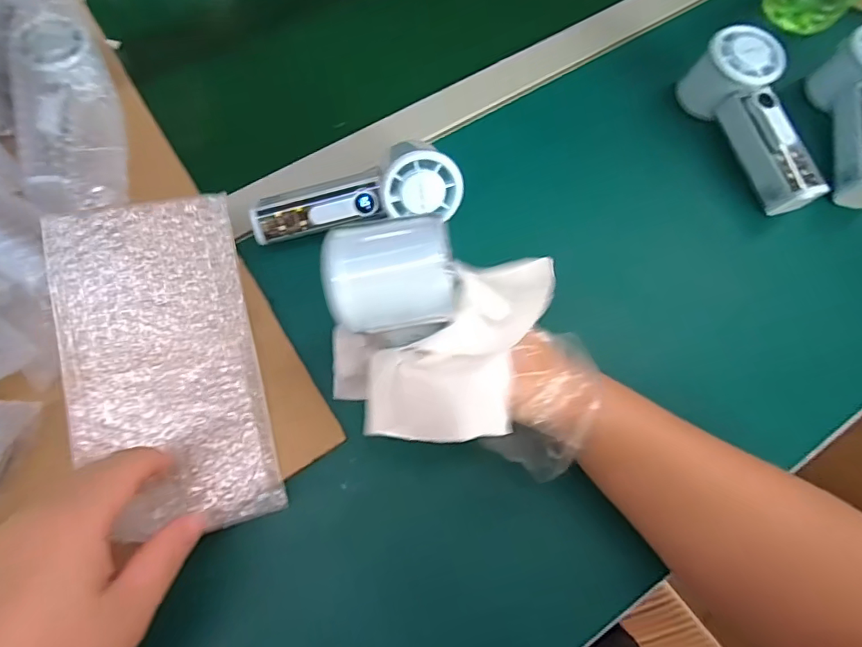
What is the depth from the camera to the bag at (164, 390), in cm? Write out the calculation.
Edge pixels: (146, 203), (212, 531)
True size across the view ≈ 21.7 cm
Size in the image = √((212 - 146)² + (531 - 203)²) = 335 px
Focal length ≈ 520 px
Distance from the camera = focal length · true size / size in the image = 520 · 21.7 / 335 = 33.7 cm
